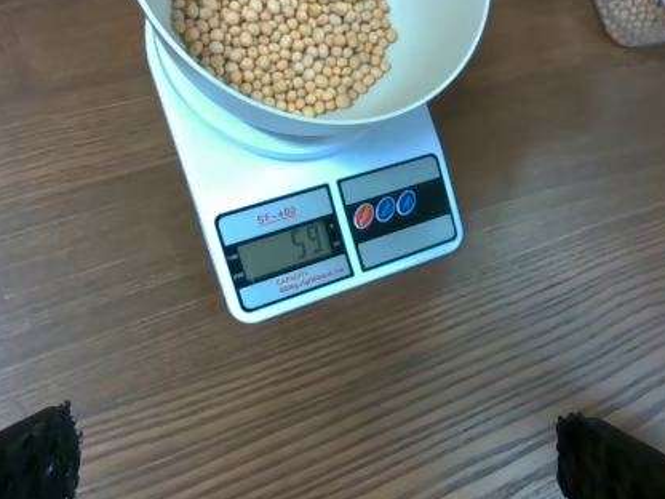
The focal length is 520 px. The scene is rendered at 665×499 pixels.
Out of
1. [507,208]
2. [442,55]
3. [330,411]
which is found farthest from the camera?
[507,208]

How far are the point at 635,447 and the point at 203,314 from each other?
9.54 inches

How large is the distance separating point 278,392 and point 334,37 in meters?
0.198

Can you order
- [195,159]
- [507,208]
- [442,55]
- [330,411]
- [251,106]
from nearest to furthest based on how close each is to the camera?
[251,106], [442,55], [195,159], [330,411], [507,208]

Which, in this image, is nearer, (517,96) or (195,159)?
(195,159)

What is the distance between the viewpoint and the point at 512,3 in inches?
14.78

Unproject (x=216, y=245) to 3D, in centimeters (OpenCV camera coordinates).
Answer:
(-6.2, -0.2, 27.7)

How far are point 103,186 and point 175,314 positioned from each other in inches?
3.15

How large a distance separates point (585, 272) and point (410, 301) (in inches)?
5.44

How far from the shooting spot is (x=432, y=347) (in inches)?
12.86

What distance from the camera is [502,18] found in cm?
37.2

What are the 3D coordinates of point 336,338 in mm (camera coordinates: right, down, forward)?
(2, 53, 310)

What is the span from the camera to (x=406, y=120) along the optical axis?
31.4cm

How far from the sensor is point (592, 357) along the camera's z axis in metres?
0.361

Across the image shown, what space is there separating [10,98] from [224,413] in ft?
0.673

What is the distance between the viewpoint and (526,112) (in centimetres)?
36.8

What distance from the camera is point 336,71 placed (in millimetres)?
276

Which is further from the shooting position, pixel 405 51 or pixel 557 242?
pixel 557 242

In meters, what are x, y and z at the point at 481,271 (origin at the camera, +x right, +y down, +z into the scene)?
(0.099, 0.014, 0.343)

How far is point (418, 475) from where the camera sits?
12.39 inches

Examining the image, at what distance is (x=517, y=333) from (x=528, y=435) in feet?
0.221

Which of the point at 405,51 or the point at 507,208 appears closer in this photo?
the point at 405,51

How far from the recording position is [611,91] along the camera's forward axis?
1.287 ft
